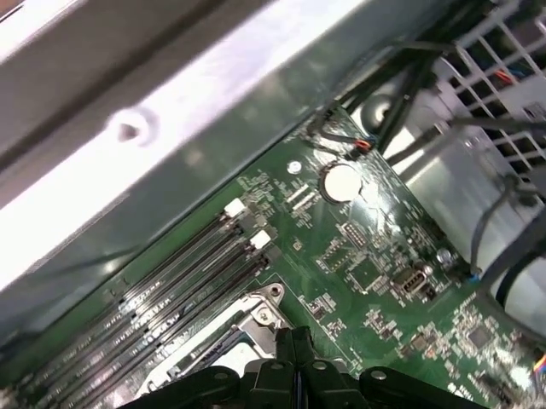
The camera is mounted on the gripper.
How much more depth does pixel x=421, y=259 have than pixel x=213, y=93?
158 millimeters
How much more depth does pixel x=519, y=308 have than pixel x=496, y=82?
37 millimeters
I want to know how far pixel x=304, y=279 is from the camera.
191 millimeters
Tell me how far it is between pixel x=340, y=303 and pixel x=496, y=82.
146 millimeters
